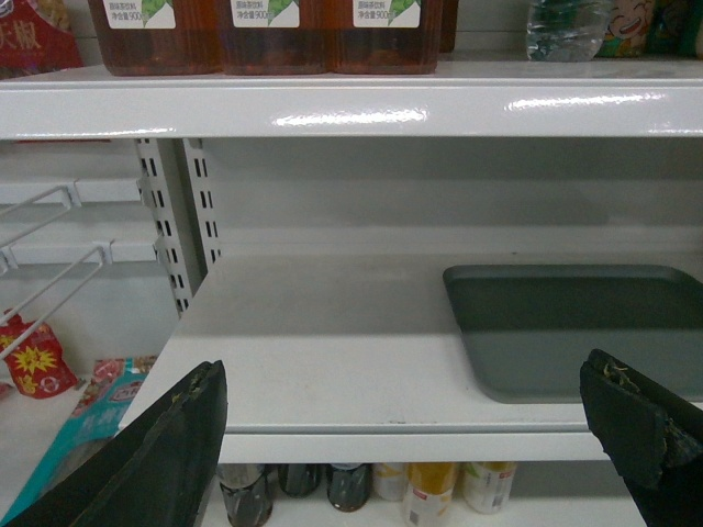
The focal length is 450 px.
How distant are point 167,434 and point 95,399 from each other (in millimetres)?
795

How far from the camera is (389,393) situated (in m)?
0.440

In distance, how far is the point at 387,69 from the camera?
0.289 meters

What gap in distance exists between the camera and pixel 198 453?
0.087 metres

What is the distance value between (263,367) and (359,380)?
105mm

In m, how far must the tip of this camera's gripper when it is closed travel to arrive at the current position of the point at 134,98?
0.236

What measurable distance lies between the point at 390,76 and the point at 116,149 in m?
0.489

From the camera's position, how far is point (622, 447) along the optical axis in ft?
0.289

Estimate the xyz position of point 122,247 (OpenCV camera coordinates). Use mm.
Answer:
(-353, -39, 654)

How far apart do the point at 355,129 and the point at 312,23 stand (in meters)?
0.085

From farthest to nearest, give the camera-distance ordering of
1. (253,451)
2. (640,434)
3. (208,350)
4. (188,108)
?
(208,350)
(253,451)
(188,108)
(640,434)

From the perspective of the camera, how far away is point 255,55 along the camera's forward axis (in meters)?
0.274

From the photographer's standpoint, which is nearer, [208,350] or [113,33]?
[113,33]

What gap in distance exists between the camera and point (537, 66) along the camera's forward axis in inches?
13.27

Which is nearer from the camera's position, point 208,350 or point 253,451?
point 253,451

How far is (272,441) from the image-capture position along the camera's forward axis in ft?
1.323

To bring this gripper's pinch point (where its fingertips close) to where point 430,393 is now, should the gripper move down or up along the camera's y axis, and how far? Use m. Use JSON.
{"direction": "down", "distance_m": 0.095}

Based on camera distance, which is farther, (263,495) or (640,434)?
(263,495)

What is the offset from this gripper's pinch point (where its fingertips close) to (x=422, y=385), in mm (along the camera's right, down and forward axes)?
(51, 90, 348)

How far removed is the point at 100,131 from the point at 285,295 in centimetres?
36.3

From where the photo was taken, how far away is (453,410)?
0.420m

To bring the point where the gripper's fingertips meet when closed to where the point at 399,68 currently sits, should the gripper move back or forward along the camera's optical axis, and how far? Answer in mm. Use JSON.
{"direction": "forward", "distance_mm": 191}

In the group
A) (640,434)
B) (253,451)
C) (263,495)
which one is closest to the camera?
(640,434)

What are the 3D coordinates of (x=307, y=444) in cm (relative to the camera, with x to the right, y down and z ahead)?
(-5.0, 15.4, 40.3)

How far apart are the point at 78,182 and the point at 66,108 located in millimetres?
418

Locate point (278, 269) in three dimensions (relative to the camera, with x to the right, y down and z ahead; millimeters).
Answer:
(-124, -7, 660)

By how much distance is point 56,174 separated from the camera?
611mm
